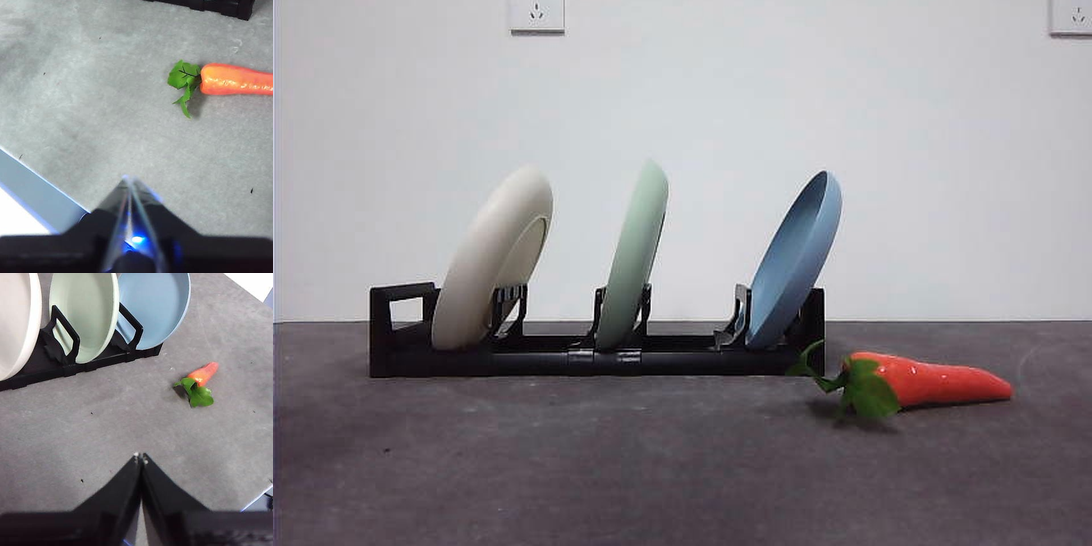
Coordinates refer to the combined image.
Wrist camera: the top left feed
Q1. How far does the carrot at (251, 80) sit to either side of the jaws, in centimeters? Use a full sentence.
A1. The sideways correction needed to align the end effector with the carrot at (251, 80) is 14.8 cm right.

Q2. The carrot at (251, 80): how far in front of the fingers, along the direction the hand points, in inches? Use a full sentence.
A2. Along the gripper's pointing direction, the carrot at (251, 80) lies ahead of the fingertips by 7.9 in.

